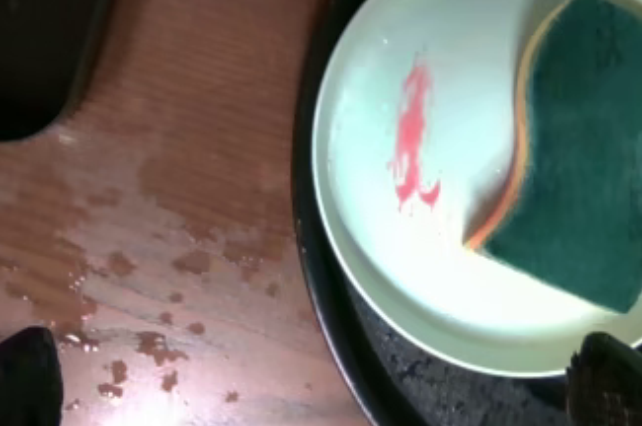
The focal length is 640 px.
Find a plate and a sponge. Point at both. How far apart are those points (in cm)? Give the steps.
Plate: pixel (415, 101), depth ≈ 27.6 cm
Sponge: pixel (613, 71), depth ≈ 25.4 cm
Gap across the image ≈ 7.6 cm
Depth gap = 27.6 - 25.4 = 2.2 cm
Distance = √(gap across the image² + depth gap²) = √(7.6² + 2.2²) = 7.9 cm
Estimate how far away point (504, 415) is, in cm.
28.4
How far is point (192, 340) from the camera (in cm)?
27.3
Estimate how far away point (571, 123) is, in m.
0.254
